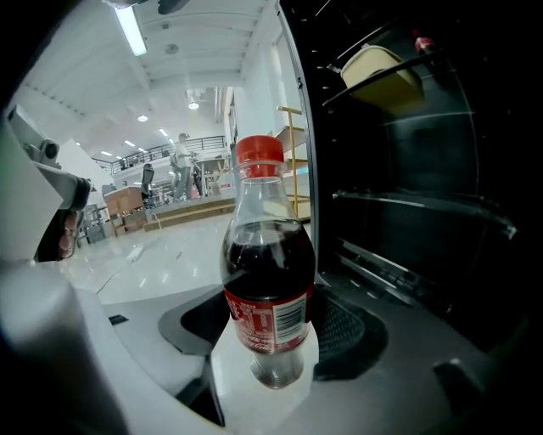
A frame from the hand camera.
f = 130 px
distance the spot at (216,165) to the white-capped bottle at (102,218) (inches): Not in this picture
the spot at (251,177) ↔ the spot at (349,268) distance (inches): 12.4
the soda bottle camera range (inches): 2.7
